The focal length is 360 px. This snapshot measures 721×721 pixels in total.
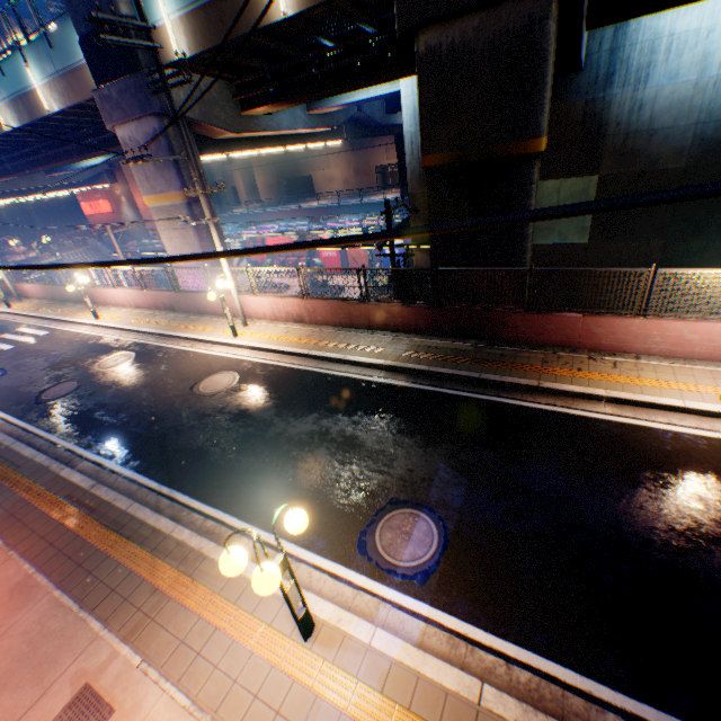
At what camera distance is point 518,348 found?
10.3m

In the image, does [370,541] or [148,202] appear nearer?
[370,541]

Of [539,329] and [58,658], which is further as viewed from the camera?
[539,329]

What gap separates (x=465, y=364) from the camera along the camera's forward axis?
32.8ft

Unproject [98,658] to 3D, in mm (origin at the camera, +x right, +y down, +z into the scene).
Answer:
(-3621, 4120, 4984)

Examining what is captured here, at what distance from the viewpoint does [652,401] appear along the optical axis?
25.3 ft

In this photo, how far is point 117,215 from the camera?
4625 centimetres

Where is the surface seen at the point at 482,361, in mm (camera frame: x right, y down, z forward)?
(3393, 16, 10008)

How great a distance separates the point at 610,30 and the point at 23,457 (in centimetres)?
2443

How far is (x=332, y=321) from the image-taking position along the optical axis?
13.3m

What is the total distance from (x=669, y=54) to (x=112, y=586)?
23.3m

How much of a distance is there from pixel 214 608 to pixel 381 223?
34300 mm

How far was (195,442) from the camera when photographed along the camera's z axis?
9.12 meters

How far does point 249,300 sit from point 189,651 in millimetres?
12069

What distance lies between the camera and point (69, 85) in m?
16.6

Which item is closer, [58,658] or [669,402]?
[58,658]

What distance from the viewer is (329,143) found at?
26828mm

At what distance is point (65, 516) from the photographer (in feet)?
24.0

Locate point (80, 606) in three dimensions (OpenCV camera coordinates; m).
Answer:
(-4.39, 3.86, 5.65)

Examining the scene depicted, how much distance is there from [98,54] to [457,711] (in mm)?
21941

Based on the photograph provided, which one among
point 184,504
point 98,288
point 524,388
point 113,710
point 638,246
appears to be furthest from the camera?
point 98,288

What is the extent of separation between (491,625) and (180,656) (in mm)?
4205

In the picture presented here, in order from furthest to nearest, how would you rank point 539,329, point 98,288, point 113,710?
point 98,288
point 539,329
point 113,710
